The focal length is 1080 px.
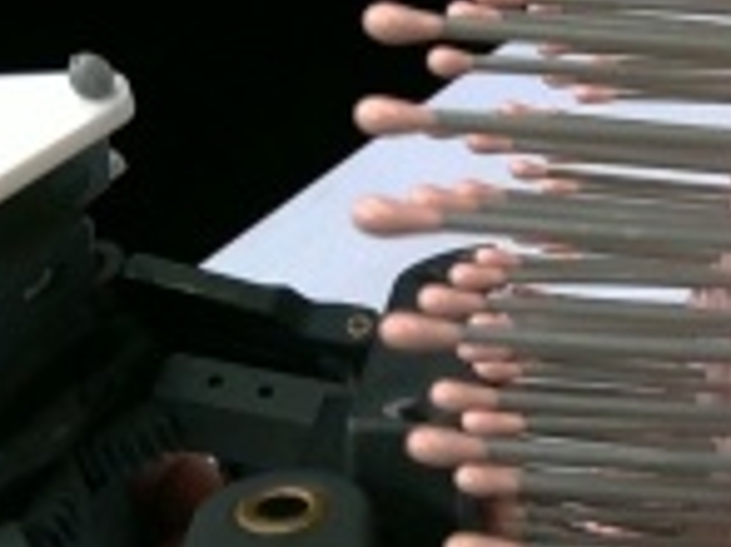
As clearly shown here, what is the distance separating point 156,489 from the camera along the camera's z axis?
21.6 cm

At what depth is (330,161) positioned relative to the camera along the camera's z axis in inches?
43.60

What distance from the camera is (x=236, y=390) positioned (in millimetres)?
207

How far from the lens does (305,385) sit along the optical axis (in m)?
0.21

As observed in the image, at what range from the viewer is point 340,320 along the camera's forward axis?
216 millimetres

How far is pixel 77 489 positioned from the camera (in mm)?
201

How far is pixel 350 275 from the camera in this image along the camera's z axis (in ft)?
1.46

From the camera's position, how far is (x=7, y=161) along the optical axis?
0.17m

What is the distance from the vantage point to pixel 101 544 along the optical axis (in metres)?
0.20
